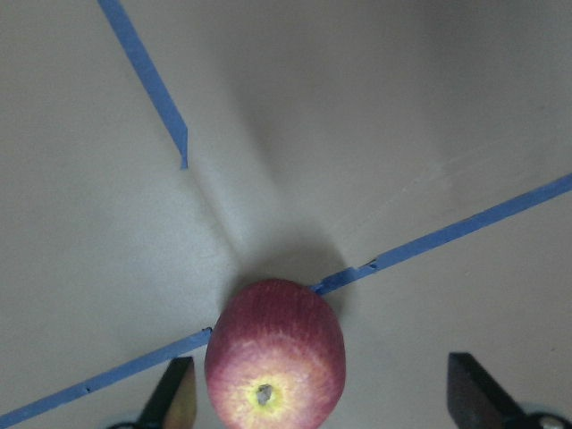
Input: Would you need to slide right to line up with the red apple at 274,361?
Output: No.
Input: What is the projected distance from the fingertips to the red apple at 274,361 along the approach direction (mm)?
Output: 16 mm.
